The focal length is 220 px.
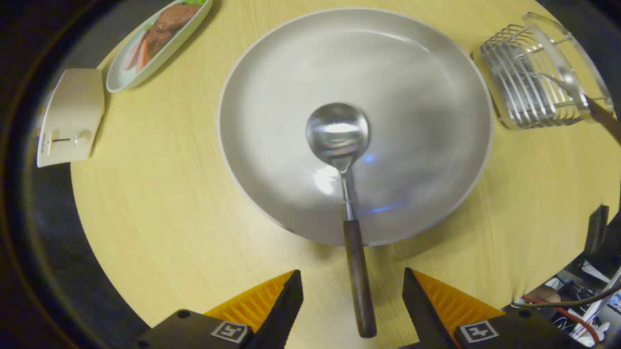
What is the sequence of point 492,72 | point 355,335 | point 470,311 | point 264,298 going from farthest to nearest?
1. point 355,335
2. point 492,72
3. point 264,298
4. point 470,311

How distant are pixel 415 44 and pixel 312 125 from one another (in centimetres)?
12.2

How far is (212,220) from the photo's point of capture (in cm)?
20.5

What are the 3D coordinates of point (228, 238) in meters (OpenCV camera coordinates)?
(-0.084, 0.069, 0.202)

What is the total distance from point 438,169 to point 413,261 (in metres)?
0.096

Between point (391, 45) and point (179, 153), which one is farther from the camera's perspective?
point (179, 153)

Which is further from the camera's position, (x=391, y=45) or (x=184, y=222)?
(x=184, y=222)

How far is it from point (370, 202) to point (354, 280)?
69 mm

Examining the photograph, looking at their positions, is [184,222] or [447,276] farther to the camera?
[184,222]

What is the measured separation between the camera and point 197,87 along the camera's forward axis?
0.203 m

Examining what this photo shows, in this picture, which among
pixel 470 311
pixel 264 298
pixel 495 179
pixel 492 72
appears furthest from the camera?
pixel 495 179

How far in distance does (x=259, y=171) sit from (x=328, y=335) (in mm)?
210

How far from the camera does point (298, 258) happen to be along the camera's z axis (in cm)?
18.8

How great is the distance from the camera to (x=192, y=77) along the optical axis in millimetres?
205

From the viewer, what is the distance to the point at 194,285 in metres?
0.218

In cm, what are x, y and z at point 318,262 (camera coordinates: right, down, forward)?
(0.4, 9.0, 18.4)

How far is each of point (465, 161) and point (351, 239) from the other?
4.30 inches

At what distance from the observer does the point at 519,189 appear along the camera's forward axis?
0.471 ft

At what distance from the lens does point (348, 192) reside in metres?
0.156

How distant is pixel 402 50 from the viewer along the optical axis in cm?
15.5

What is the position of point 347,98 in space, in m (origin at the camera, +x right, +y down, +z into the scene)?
(0.027, -0.070, 0.168)

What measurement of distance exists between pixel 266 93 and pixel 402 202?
151 millimetres

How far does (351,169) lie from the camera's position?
170 mm
